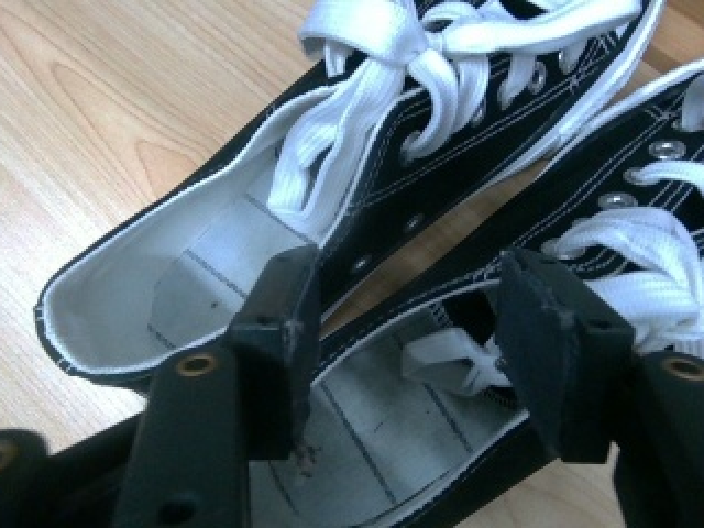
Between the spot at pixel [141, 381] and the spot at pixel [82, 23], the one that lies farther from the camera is the spot at pixel [82, 23].
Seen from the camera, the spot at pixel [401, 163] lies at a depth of 123 millimetres.
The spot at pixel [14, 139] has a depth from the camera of 213 millimetres.
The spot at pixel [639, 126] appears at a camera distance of 154 millimetres.
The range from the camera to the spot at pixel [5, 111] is 216 millimetres.
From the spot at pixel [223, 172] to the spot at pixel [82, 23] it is 147 millimetres.
